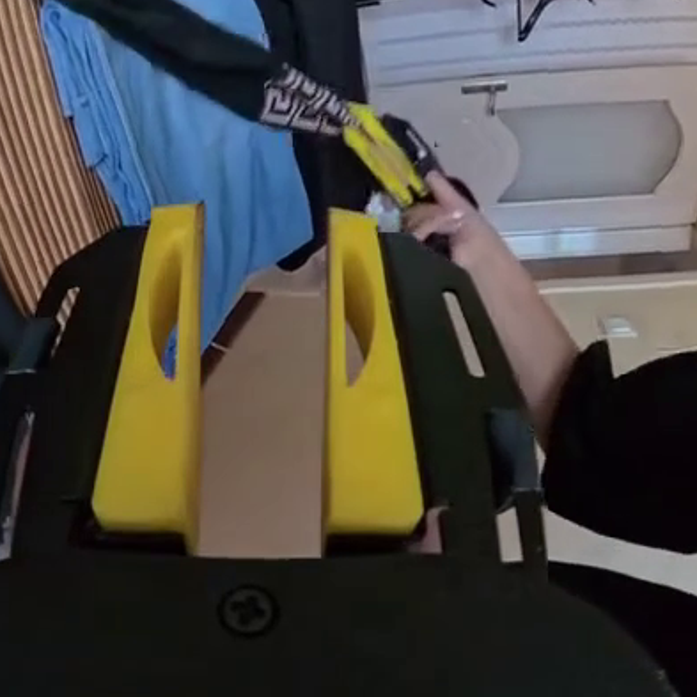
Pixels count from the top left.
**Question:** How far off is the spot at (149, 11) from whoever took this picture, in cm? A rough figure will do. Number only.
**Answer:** 26

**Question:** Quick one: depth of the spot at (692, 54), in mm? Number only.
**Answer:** 1867

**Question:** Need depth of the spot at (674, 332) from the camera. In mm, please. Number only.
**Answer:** 1525

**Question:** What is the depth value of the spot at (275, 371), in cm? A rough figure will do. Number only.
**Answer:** 172

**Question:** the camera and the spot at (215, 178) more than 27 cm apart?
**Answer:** Yes.

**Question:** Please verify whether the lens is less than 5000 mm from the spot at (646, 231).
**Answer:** Yes.

